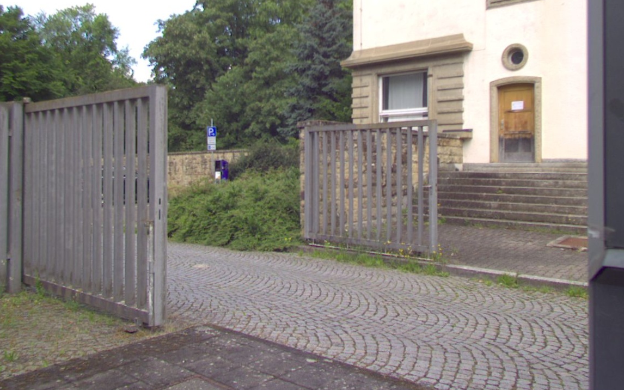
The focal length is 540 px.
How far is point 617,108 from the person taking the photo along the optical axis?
13.5 m

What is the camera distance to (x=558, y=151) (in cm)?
1426

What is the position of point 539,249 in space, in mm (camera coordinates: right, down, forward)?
(3825, 880, 9578)

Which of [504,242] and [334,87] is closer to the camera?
[504,242]

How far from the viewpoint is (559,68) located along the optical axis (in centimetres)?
1413

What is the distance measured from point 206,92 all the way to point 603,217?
4177cm

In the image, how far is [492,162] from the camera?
15.3 m

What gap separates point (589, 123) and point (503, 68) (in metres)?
2.59

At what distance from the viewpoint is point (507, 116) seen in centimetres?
1518

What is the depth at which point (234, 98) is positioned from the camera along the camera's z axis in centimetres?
4071

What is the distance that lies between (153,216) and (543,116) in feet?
40.5

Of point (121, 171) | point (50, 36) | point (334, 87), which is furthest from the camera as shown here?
point (50, 36)

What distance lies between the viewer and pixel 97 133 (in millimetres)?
5296

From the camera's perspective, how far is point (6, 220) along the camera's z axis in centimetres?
615

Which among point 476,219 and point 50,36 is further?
point 50,36

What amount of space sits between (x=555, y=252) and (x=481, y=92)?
7.07 meters

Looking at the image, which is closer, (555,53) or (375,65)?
(555,53)

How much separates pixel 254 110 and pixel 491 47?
25.4m

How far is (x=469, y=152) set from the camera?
15.7 metres

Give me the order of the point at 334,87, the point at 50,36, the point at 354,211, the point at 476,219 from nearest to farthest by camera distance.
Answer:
the point at 354,211 → the point at 476,219 → the point at 334,87 → the point at 50,36

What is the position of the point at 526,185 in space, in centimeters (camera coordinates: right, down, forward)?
(483, -24, 1270)

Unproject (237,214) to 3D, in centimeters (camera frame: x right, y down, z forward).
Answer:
(-155, 38, 1118)

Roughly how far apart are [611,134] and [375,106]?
670 cm
